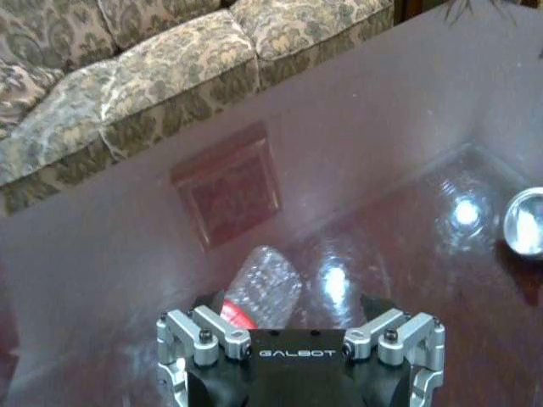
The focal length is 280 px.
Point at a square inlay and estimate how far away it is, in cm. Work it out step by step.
Location: (226, 182)
Endpoints: (189, 210), (273, 164)
Size in pixels = sqrt((273 - 189)^2 + (210 - 164)^2) = 96 px
Actual size ≈ 15.8 cm
Depth = focal length * actual size / size in pixels = 280 * 15.8 / 96 = 46.1 cm
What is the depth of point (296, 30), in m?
1.011
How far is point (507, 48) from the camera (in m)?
0.533
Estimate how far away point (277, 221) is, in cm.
40.9
